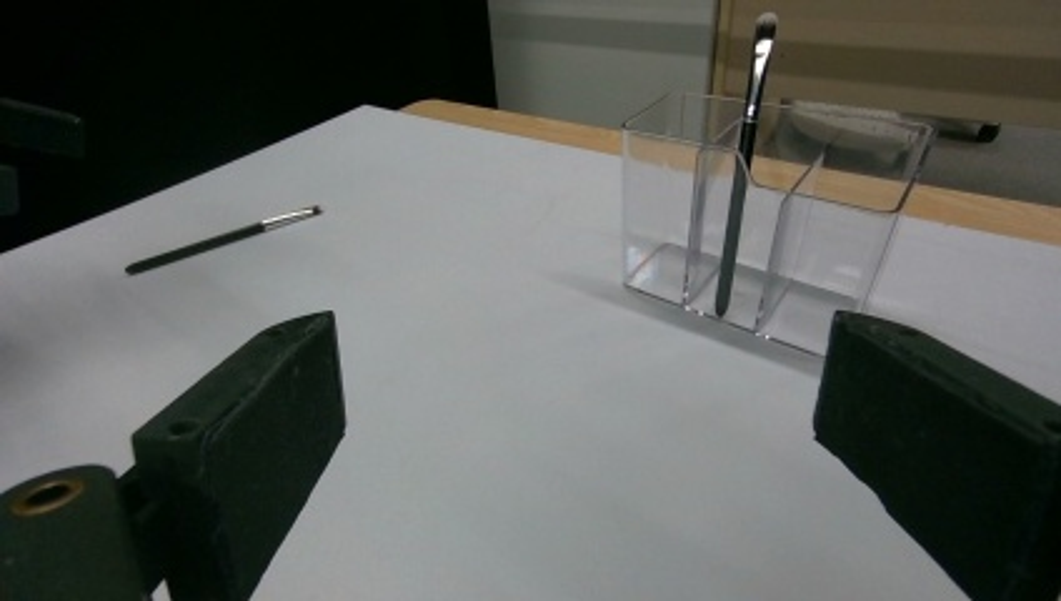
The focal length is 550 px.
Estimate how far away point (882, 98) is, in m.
1.238
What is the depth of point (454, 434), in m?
0.258
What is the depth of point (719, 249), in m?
0.275
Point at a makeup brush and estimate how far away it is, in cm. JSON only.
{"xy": [731, 264], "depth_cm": 27.6}
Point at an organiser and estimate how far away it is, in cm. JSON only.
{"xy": [827, 181], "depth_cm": 27.9}
